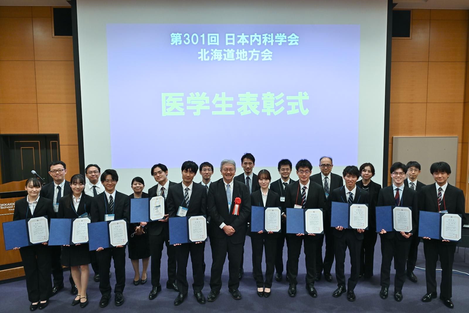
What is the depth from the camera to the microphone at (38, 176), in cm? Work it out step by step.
Opposite edges: (31, 170), (45, 184)
True size across the line of sight ≈ 29.8 cm
Size in the image = √((45 - 31)² + (184 - 170)²) = 20 px
Focal length ≈ 270 px
Distance = focal length · true size / size in the image = 270 · 29.8 / 20 = 402.3 cm
